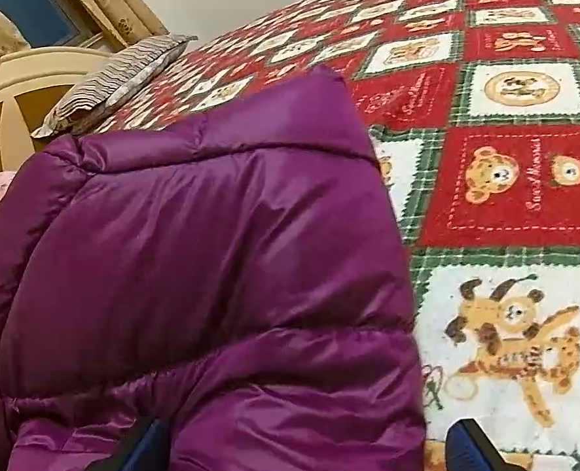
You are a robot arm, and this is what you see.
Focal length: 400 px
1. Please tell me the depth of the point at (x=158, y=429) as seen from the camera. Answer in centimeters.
10.0 cm
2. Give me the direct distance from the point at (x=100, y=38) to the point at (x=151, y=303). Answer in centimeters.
193.3 cm
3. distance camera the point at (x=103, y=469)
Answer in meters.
0.077 m
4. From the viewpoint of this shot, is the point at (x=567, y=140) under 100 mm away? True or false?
false
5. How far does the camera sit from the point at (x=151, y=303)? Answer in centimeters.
11.8 cm
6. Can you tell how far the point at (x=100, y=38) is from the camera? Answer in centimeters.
156.8 cm
